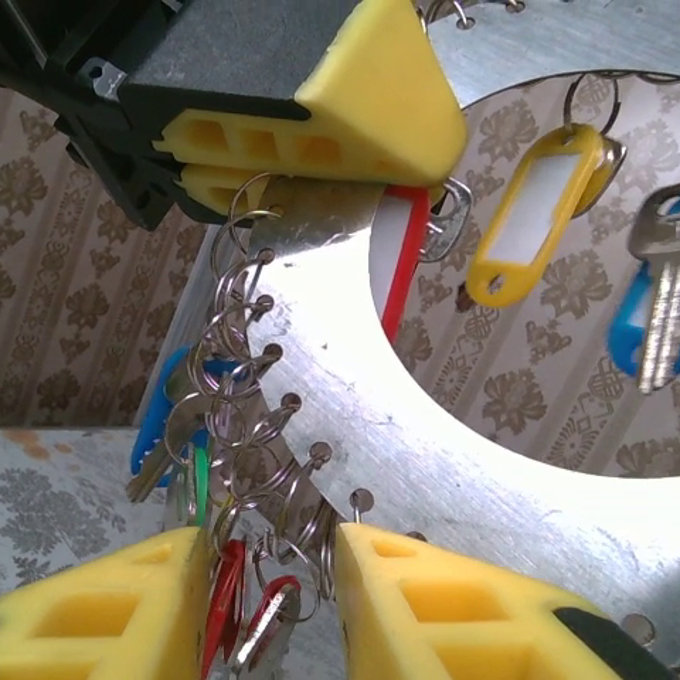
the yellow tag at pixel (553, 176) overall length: 0.047 m.
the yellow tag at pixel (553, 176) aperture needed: 0.016 m.
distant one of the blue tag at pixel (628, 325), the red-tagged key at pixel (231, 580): The blue tag.
